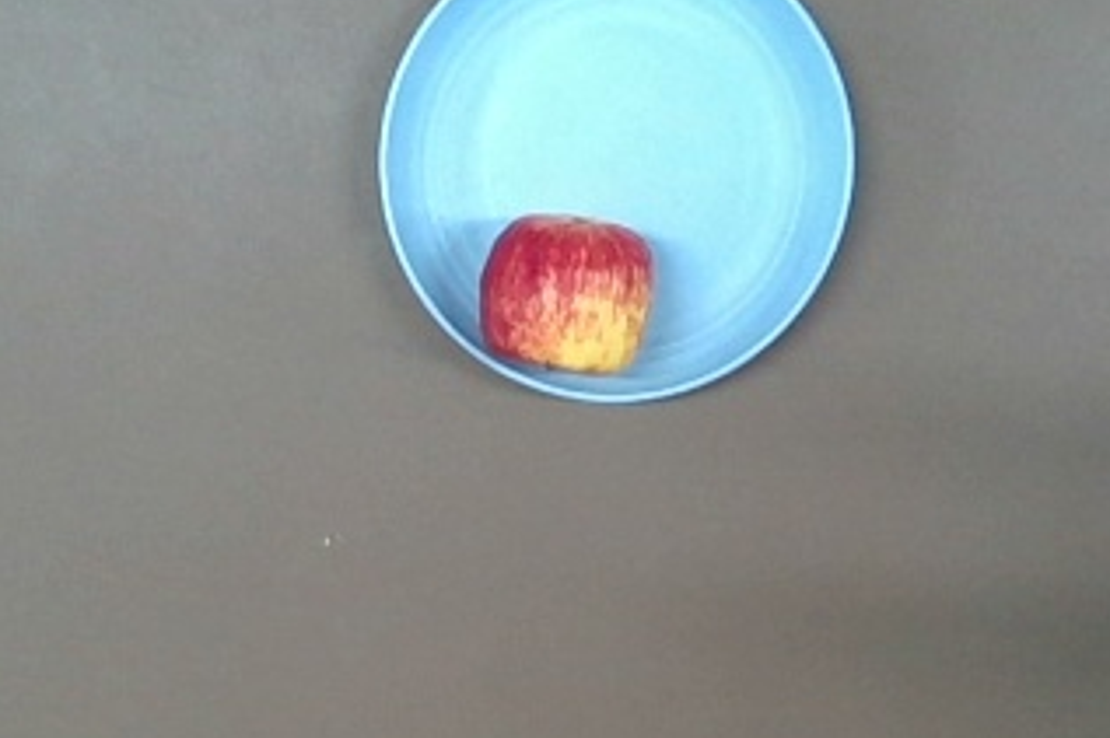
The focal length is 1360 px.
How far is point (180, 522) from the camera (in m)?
0.632
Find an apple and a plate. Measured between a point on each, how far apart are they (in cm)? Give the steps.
Apple: pixel (569, 281), depth ≈ 53.7 cm
Plate: pixel (625, 75), depth ≈ 57.9 cm
Offset across the image ≈ 9.8 cm
Depth offset = 57.9 − 53.7 = 4.2 cm
Total distance = √(offset across the image² + depth offset²) = √(9.8² + 4.2²) = 10.7 cm
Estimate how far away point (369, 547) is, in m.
0.632
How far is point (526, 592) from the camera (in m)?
0.634
